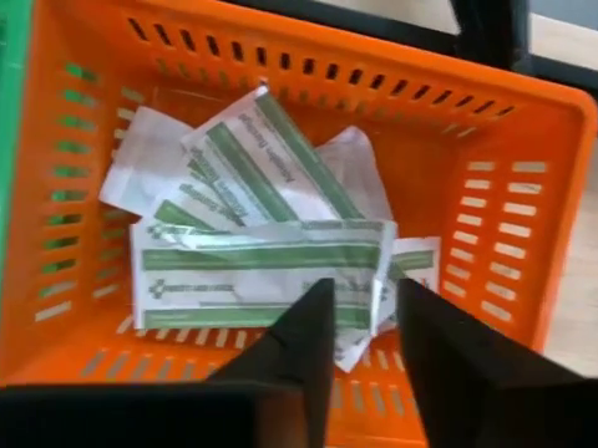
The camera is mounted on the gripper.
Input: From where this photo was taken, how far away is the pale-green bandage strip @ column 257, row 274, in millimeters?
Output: ~135 mm
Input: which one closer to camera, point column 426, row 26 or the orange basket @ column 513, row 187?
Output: the orange basket @ column 513, row 187
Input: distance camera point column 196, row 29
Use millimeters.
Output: ~110 mm
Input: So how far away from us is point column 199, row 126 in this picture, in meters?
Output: ~0.153 m
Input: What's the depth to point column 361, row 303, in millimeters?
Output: ~128 mm
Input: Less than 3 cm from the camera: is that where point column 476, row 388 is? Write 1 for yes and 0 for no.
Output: 0
